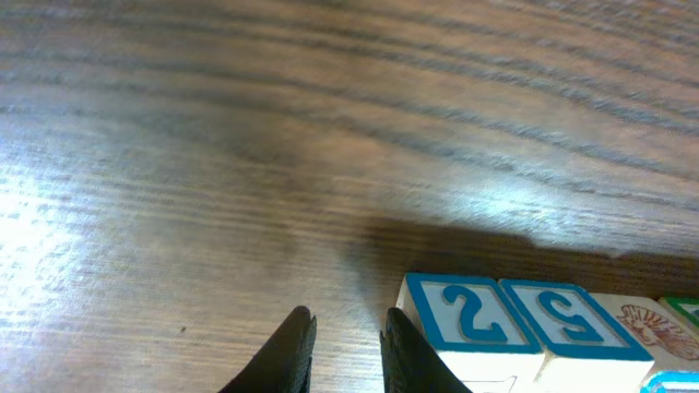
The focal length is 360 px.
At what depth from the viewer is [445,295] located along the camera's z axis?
3.88 inches

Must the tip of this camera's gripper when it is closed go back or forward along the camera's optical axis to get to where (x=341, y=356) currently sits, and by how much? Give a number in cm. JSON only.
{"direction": "forward", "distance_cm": 2.5}

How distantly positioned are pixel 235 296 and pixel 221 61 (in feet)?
0.22

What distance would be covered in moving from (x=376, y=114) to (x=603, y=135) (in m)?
0.06

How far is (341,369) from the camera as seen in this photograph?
0.403 feet

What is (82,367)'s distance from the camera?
11.4 cm

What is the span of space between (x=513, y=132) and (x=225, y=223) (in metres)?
0.08

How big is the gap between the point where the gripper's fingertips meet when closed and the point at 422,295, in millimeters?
22

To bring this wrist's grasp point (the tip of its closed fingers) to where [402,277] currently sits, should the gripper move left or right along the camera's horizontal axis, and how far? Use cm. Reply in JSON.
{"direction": "right", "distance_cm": 1.7}

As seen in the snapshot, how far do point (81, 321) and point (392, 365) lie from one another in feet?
0.31

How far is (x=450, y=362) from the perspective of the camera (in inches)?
3.27

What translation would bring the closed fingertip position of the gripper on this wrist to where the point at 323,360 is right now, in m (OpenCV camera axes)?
(-0.008, 0.022, 0.026)

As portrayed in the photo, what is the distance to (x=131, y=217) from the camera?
0.09 meters

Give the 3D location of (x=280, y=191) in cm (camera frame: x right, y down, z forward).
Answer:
(-1.7, -0.1, 9.4)

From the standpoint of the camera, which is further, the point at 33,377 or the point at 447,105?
the point at 33,377

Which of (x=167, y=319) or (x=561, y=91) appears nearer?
(x=561, y=91)

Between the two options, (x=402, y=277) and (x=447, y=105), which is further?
(x=402, y=277)

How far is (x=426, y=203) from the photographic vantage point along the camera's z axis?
0.323ft

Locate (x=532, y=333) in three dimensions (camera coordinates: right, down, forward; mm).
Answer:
(48, 36, 91)

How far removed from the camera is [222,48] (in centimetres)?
7.9

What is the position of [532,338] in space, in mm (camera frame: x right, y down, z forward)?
(47, 36, 89)

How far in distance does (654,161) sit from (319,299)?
10.4cm

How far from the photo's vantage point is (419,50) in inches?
3.23

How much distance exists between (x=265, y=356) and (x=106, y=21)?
77 millimetres

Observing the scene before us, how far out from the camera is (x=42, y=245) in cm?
9.5
